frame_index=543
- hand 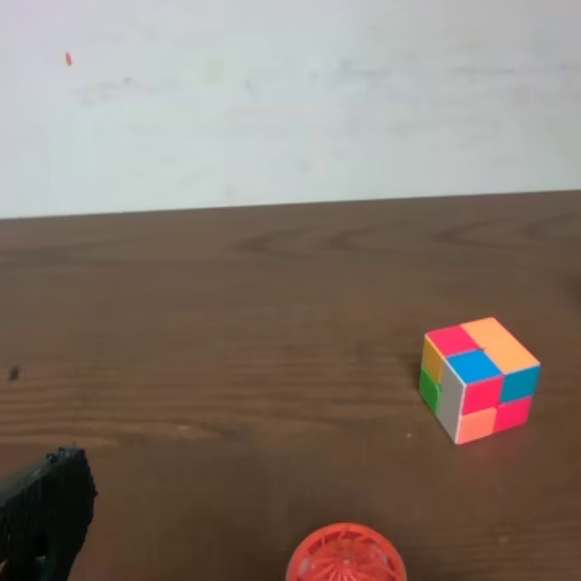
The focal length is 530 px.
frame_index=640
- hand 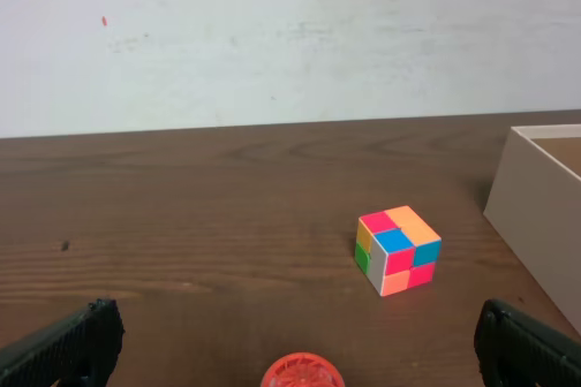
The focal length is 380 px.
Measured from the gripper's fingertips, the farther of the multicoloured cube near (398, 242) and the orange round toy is the multicoloured cube.
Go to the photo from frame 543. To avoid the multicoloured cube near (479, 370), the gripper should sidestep left.
